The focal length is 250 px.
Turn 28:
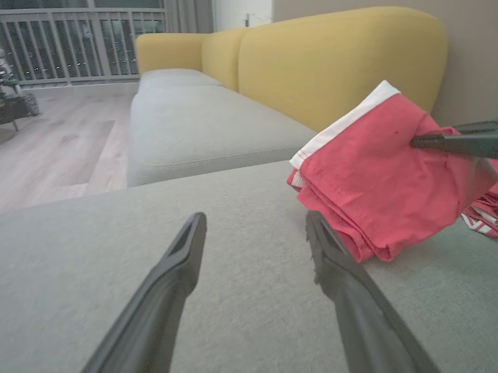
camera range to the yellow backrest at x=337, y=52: 28.8 inches
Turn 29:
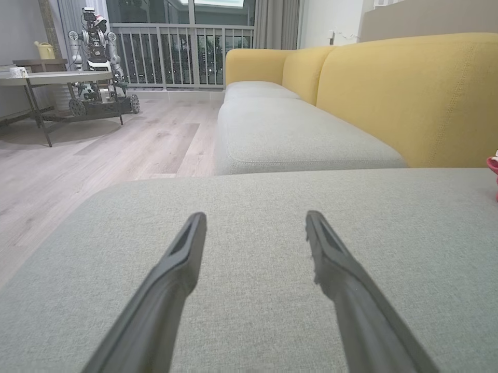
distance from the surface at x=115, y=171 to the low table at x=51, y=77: 36.7 inches
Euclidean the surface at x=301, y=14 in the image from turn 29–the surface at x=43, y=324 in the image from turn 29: 157.6 inches
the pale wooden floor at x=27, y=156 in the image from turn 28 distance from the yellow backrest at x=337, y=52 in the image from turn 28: 71.5 inches
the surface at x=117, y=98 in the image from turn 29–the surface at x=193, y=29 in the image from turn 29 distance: 69.5 inches
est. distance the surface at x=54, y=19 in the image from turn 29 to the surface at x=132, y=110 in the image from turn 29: 53.5 inches
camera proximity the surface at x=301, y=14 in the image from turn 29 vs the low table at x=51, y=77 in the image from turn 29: the low table at x=51, y=77 in the image from turn 29
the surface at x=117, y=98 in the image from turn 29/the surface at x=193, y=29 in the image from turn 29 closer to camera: the surface at x=117, y=98 in the image from turn 29
